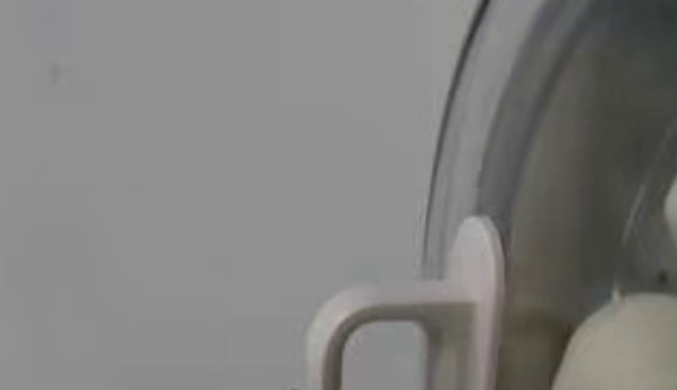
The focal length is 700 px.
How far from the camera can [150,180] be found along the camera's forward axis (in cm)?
46.9

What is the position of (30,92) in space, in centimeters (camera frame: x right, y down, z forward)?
(-20.7, -6.8, 46.0)

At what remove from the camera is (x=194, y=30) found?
0.473 m

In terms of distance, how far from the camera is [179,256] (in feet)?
1.546

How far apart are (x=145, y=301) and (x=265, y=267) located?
8.5 cm

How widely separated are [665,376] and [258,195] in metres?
0.290

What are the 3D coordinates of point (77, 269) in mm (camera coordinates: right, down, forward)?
(-179, 51, 463)

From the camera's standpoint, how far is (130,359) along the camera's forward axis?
46.7cm

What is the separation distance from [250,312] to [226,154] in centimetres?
10.9

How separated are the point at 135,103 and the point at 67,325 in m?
0.158

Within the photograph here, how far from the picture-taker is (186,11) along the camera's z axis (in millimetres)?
472

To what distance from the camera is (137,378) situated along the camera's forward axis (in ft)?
1.532

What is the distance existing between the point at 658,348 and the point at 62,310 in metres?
0.367

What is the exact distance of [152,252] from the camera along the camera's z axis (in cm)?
46.9

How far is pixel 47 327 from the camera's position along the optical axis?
46.0cm

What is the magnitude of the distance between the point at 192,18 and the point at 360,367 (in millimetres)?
265

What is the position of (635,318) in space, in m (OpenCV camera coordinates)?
(0.111, 0.047, 0.270)

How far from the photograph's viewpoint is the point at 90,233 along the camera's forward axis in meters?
0.464
